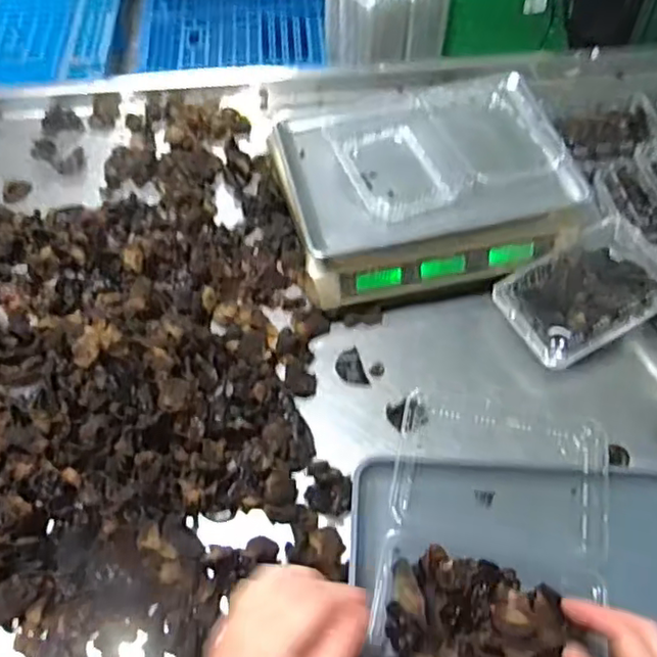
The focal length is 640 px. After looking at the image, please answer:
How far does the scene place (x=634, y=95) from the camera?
1034mm

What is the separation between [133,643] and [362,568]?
265 mm

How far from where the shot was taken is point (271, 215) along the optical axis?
0.916 m

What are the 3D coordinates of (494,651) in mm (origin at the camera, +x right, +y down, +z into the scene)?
(118, 230, 439)

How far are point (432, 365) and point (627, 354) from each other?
0.821ft

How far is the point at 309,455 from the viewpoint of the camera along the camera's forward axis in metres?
0.715

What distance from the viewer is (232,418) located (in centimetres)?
68.9

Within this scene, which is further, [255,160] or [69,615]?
[255,160]

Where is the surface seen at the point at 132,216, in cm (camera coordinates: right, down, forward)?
(-27.6, -15.4, 91.5)

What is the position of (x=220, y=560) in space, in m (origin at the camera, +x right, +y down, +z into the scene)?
(-0.111, 0.237, 0.630)

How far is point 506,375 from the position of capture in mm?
836

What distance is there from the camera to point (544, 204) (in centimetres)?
80.3

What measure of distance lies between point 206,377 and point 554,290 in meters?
0.434

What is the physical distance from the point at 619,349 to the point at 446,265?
256 mm

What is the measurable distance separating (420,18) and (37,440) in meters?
1.845

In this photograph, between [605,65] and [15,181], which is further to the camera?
[605,65]

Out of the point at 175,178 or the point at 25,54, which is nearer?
the point at 175,178

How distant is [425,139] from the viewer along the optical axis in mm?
866

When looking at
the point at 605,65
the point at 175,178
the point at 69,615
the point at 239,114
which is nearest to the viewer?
the point at 69,615

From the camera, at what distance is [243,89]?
1118mm

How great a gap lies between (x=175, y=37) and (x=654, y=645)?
258.3 centimetres

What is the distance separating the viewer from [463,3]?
7.004 feet

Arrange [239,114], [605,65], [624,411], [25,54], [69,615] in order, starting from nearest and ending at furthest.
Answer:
[69,615]
[624,411]
[239,114]
[605,65]
[25,54]
